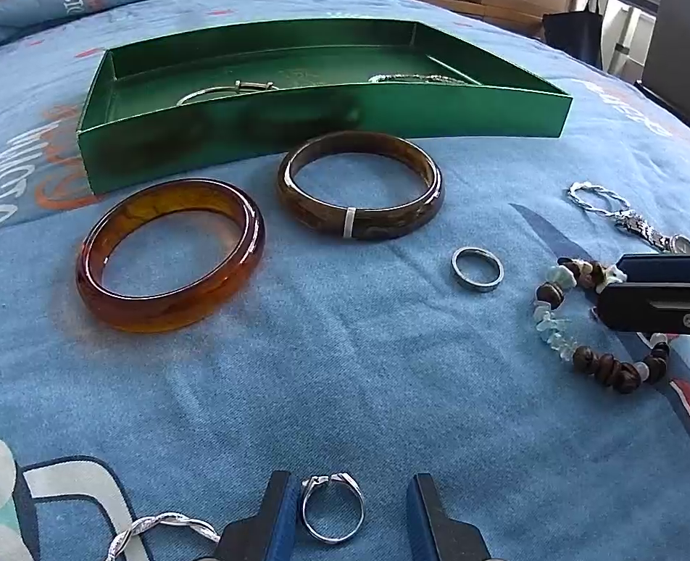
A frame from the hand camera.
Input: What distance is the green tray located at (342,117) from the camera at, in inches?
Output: 8.7 in
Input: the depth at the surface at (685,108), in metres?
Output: 0.805 m
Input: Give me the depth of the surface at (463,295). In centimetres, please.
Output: 15.9 cm
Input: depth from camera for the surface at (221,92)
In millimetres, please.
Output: 296 mm
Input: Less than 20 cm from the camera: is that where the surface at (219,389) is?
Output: Yes
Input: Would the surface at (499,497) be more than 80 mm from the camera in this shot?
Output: Yes
